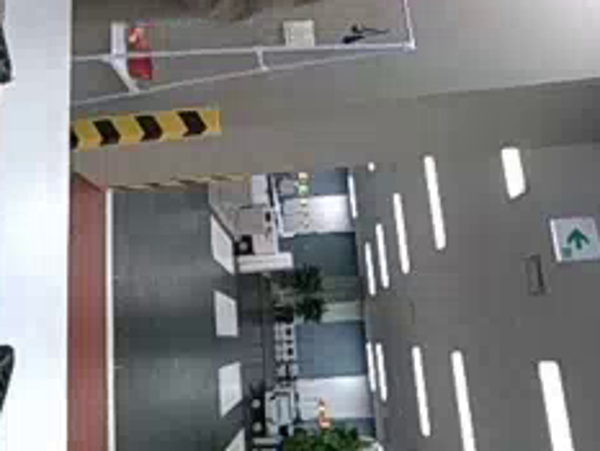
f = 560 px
In this photo, of the green arrow sign near [578, 240] and the spot at pixel [176, 411], the one closer to the camera is the green arrow sign near [578, 240].
The spot at pixel [498, 16] sits 2.34 meters from the camera.
In this image, the depth of the spot at pixel [480, 235] is roughly 5.29 meters.
From the camera, the spot at pixel [153, 207] is more distant than the spot at pixel [328, 101] by 1.94 meters.
The spot at pixel [96, 297] sits 2.90 meters from the camera.
By my estimate, the spot at pixel [531, 184] is 4.05 meters from the camera.
